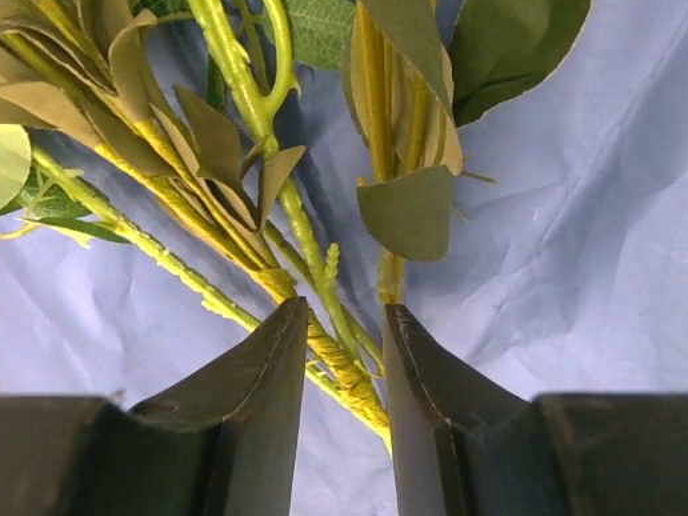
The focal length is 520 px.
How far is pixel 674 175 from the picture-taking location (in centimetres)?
12.5

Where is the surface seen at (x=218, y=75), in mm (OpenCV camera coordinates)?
(-33, -49, 138)

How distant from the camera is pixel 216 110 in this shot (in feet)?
0.427

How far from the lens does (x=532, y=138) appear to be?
0.132 meters

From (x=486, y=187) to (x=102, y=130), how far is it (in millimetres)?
98

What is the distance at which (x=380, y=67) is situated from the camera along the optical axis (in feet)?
0.377

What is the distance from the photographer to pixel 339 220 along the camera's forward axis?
162 millimetres

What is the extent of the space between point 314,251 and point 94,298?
0.392ft

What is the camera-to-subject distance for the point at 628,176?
12.9 cm

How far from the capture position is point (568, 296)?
14.8 centimetres

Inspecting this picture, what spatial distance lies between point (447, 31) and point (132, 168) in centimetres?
8.3

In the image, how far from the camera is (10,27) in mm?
111

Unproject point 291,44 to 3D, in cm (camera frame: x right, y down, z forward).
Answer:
(-1.3, -5.3, 12.9)

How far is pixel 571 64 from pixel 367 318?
9.6 centimetres

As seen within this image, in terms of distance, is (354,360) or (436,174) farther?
(354,360)

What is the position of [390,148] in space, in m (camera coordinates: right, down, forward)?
(0.011, -0.026, 0.123)

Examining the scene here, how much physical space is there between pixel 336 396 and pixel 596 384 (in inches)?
3.21

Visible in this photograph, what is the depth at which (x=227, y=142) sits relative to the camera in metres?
0.132

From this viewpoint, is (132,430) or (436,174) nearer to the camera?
(132,430)

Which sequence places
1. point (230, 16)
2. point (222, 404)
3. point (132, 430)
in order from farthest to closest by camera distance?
point (230, 16) → point (222, 404) → point (132, 430)

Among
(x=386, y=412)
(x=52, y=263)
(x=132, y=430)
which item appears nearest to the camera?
(x=132, y=430)

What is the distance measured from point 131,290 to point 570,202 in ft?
0.541

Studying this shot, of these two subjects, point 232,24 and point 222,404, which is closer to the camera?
point 222,404
